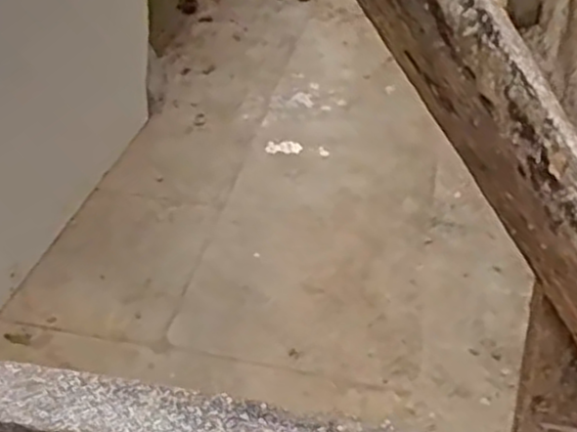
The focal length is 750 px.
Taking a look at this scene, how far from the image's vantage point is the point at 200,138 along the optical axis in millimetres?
1320

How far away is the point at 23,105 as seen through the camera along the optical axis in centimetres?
99.8

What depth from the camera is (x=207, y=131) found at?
4.390ft

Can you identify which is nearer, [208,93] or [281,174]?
[281,174]

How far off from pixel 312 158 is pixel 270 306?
0.393 meters

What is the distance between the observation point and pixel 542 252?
11.63 inches

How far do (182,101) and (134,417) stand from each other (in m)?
1.080

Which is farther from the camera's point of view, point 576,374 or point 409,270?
point 409,270

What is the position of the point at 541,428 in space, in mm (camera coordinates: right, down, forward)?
(128, 109, 390)

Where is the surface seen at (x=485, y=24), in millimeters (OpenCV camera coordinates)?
(61, -60, 250)

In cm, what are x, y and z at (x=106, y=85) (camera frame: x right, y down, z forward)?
(-26.2, -18.7, 107.3)

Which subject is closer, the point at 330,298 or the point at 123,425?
the point at 123,425

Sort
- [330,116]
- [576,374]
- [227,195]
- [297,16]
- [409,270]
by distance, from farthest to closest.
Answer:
1. [297,16]
2. [330,116]
3. [227,195]
4. [409,270]
5. [576,374]

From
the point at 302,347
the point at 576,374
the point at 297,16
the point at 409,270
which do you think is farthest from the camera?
the point at 297,16

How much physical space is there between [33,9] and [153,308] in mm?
392

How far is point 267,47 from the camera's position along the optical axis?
5.396 feet

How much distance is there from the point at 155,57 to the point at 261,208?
1.699 ft

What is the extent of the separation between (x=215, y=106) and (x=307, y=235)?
17.16 inches

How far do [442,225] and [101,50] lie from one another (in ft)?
1.782

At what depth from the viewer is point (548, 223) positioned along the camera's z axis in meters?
0.285

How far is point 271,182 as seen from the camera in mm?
1204

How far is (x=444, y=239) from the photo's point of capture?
3.596ft

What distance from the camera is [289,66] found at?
1525 millimetres
